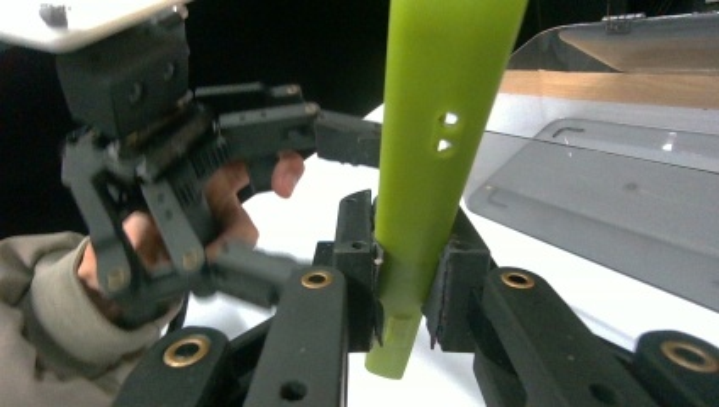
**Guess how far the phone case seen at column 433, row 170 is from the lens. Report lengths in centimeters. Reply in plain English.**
Around 6.5 centimeters.

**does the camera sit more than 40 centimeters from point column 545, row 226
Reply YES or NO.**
NO

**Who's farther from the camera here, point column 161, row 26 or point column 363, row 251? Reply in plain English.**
Probably point column 161, row 26.

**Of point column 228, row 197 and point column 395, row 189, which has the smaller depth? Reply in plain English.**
Point column 395, row 189 sits closer.

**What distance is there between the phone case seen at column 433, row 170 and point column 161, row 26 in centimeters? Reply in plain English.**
I get 13.7 centimeters.

